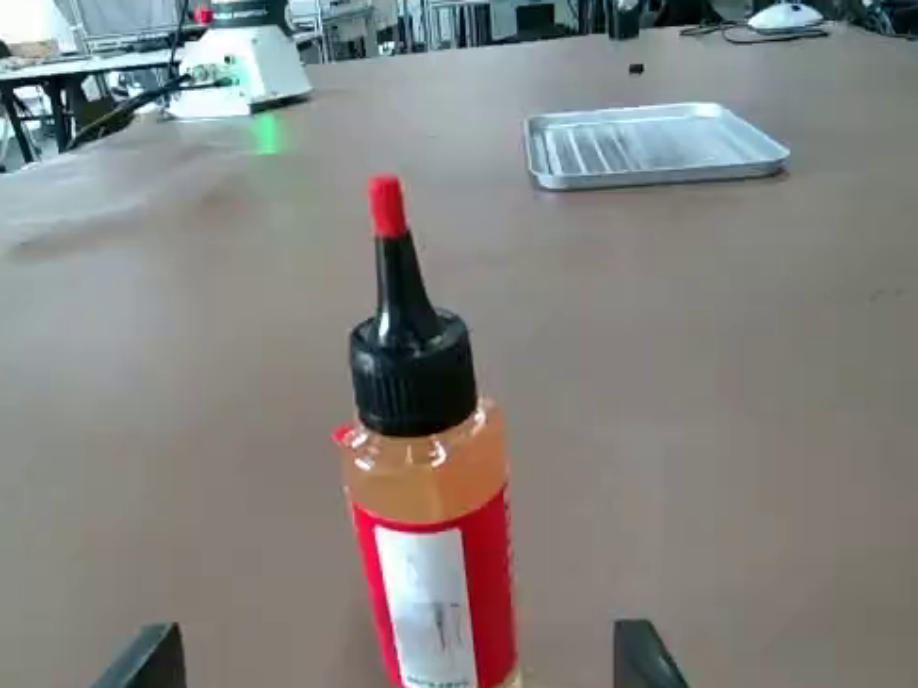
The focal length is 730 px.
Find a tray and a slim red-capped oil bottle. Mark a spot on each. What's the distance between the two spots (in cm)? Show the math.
Tray: at (658, 144), depth ≈ 65.4 cm
Slim red-capped oil bottle: at (425, 445), depth ≈ 13.0 cm
Gap across the image ≈ 29.1 cm
Depth gap = 65.4 − 13.0 = 52.4 cm
Total distance = √(gap across the image² + depth gap²) = √(29.1² + 52.4²) = 59.9 cm
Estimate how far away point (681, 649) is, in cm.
18.8
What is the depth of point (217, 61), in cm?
108.3
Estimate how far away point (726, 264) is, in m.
0.41
